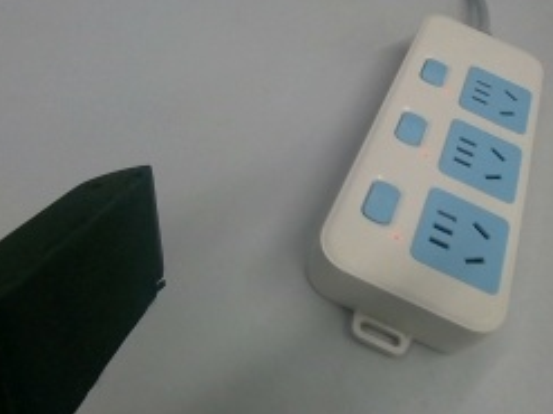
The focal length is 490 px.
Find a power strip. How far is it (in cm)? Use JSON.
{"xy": [413, 260], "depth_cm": 16.9}
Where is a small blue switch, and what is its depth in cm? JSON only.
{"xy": [381, 198], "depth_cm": 18.2}
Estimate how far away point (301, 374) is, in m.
0.163
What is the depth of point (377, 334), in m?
0.175
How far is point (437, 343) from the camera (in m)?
0.172
